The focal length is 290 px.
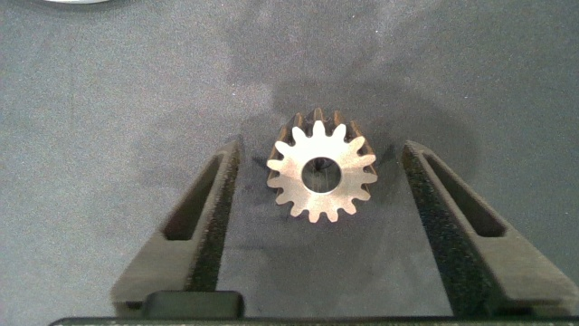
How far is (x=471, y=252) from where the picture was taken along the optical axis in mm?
73

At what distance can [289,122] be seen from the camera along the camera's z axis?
13.0 centimetres

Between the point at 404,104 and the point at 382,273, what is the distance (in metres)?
0.091

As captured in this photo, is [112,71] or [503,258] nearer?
[503,258]

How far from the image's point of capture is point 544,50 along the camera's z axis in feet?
0.371

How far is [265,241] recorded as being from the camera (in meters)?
0.154

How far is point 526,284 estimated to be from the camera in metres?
0.064

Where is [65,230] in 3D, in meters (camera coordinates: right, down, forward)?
(-0.125, 0.037, 0.160)

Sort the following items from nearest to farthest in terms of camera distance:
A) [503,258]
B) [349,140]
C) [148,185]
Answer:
[503,258] < [349,140] < [148,185]

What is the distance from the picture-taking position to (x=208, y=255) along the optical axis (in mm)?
80

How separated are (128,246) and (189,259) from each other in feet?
0.373

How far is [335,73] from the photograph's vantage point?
0.398 feet

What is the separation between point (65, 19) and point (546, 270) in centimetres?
18.2

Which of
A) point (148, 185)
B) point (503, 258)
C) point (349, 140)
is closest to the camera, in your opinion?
point (503, 258)

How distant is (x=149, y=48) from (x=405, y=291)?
0.174m

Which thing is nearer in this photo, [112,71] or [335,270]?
[112,71]

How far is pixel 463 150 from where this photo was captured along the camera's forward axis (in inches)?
5.10

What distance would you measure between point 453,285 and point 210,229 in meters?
0.070

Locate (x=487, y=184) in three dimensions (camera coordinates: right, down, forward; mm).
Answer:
(89, 10, 135)

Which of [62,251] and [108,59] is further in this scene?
[62,251]

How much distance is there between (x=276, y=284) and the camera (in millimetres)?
165

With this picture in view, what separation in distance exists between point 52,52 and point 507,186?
0.692ft

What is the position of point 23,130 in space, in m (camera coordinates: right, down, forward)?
(-0.129, -0.016, 0.139)
